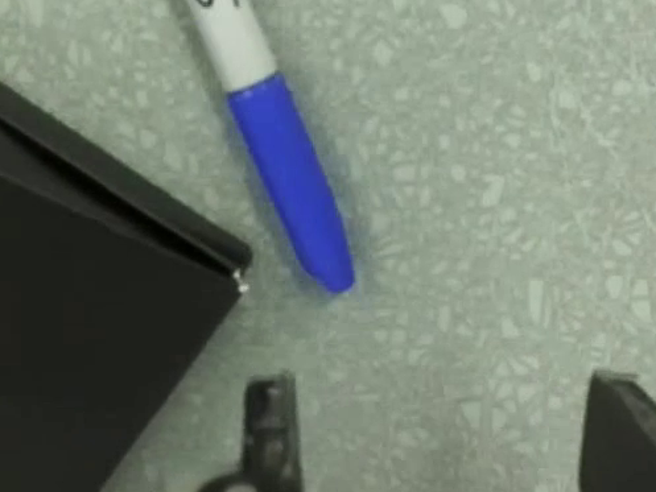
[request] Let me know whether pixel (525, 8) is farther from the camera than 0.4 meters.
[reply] no
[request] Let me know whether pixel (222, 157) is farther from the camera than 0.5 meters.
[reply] no
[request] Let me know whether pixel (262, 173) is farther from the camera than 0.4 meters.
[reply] no
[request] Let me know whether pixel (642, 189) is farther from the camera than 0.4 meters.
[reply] no
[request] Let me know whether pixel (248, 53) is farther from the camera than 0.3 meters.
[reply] no
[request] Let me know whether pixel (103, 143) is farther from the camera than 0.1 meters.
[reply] yes
